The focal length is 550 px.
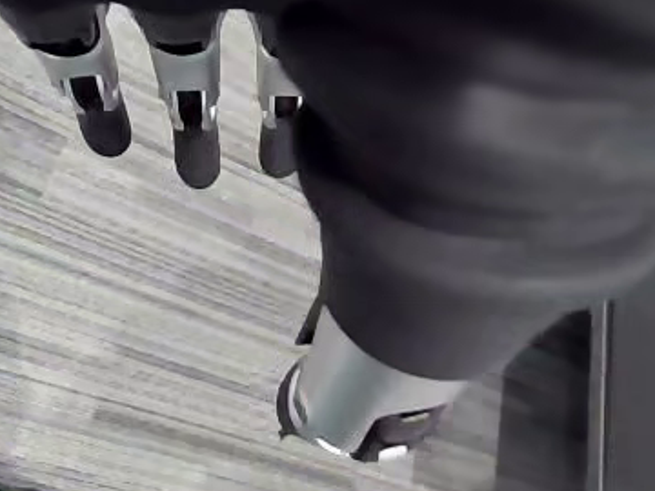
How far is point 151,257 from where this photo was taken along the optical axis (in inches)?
24.46

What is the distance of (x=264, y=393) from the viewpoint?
674 millimetres

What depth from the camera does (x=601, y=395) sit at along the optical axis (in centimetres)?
64.6

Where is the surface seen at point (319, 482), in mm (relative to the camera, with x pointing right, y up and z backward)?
(-12, -301, -699)

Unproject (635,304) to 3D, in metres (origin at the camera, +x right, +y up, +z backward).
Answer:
(0.336, -0.065, -0.650)

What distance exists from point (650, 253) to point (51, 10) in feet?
0.330

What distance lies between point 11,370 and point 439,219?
1.884 feet

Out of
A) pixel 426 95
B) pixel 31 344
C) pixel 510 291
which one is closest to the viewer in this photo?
pixel 426 95

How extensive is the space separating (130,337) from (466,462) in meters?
0.532

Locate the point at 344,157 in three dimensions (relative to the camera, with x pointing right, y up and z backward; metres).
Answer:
(0.002, 0.012, -0.076)

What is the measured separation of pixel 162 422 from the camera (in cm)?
59.9

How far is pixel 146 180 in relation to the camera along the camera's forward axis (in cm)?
63.2

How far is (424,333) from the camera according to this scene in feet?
0.318

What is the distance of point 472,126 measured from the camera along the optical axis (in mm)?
64

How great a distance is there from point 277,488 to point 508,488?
0.400m

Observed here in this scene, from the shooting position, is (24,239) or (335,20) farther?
(24,239)

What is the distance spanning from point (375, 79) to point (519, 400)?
0.942 m

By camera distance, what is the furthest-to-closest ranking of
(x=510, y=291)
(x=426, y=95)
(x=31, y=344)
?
1. (x=31, y=344)
2. (x=510, y=291)
3. (x=426, y=95)

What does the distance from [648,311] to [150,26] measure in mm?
656

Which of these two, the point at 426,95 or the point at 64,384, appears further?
the point at 64,384

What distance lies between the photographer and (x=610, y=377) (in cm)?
64.5

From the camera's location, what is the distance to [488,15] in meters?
0.056
